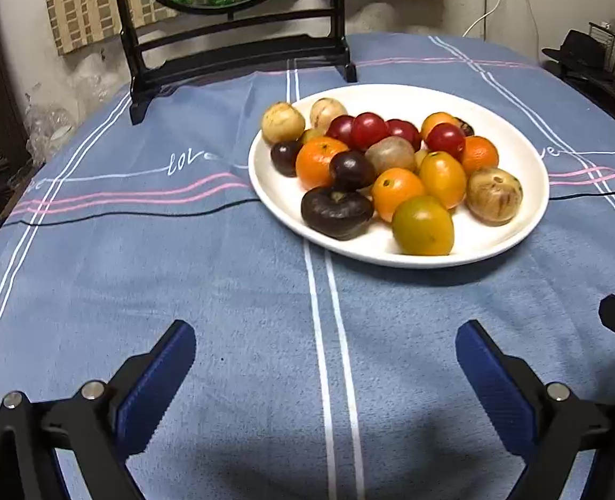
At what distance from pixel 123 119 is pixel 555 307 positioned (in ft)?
1.899

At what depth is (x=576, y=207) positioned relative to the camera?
225mm

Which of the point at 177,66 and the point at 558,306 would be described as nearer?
the point at 558,306

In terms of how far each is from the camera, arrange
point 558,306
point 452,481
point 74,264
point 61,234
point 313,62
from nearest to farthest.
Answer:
point 452,481 → point 558,306 → point 74,264 → point 61,234 → point 313,62

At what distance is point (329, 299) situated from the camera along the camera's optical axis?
202 mm

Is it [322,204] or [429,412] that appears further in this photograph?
[322,204]

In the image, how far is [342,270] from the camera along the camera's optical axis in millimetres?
211

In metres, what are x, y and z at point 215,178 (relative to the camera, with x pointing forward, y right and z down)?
(0.274, -0.080, -0.061)

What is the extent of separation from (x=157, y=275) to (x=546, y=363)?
26.9cm

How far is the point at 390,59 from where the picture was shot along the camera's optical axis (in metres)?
0.475

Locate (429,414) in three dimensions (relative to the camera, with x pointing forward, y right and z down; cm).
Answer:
(14.7, 6.2, 8.7)

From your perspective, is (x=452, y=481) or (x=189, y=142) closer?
(x=452, y=481)

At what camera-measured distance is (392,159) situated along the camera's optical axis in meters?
0.223

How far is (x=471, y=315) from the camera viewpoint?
182mm

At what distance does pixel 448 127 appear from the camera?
22.3 centimetres

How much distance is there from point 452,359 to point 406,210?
91mm

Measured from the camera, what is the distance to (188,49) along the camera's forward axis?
3.156 feet

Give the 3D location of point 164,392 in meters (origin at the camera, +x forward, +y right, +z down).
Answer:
(0.086, -0.044, 0.043)

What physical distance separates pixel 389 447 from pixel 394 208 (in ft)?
0.476

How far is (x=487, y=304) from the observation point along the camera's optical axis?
0.184 m

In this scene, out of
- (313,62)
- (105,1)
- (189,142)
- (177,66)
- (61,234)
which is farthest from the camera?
(105,1)

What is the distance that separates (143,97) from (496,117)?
0.503 m

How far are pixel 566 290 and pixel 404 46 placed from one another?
54.0 centimetres
